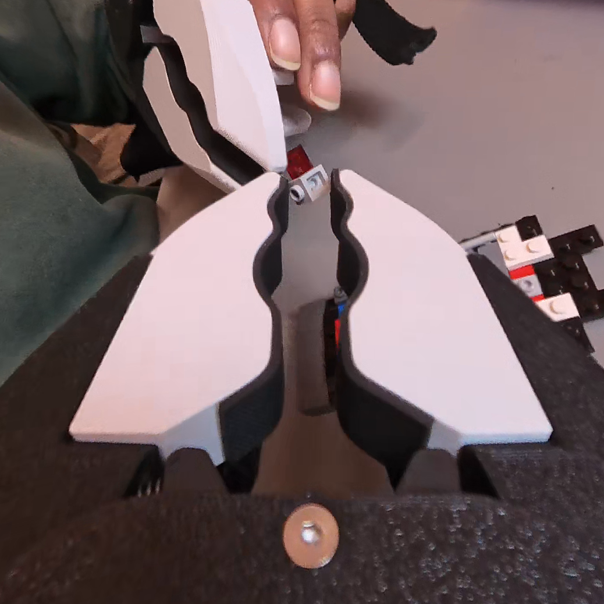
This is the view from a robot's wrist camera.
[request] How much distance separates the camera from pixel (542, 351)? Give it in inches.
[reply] Approximately 3.0 in.
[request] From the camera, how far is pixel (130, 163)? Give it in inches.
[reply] Looks like 17.0 in.
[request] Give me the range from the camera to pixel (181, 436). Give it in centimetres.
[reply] It's 6.9 cm away.
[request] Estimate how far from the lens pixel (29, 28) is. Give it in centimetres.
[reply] Around 32.6 cm.
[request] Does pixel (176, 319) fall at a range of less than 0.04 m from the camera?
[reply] No
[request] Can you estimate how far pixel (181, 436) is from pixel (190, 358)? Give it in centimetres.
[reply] That's roughly 1.2 cm.
